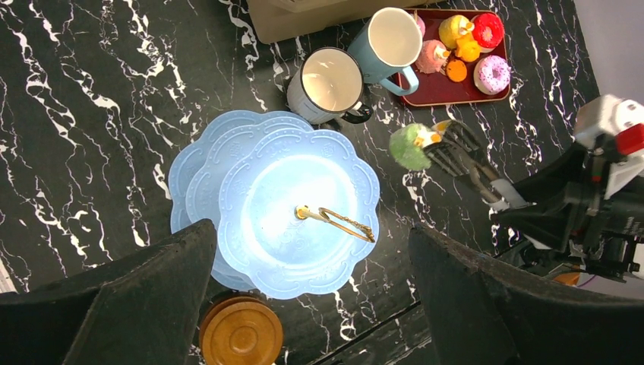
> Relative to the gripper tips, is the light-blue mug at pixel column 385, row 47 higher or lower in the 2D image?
In the 2D image, the light-blue mug at pixel column 385, row 47 appears higher than the gripper tips.
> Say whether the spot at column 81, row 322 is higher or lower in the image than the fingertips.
In the image, the spot at column 81, row 322 appears lower than the fingertips.
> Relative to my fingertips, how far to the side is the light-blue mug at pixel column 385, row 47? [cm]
Just about 9.6 cm right.
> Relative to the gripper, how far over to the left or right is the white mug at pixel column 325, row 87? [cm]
Estimate: 1.4 cm right.
